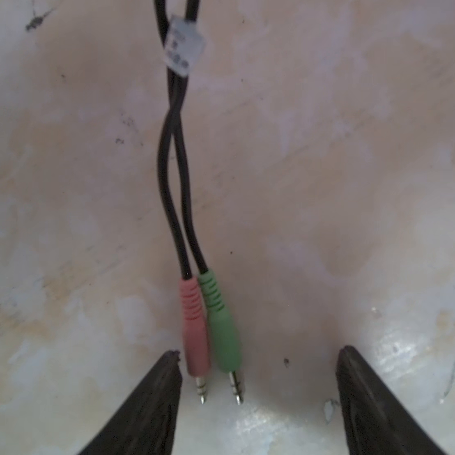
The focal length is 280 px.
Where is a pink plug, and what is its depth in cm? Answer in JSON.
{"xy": [193, 332], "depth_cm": 9.8}
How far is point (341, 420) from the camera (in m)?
0.098
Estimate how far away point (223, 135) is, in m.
0.103
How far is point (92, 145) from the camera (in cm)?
11.0
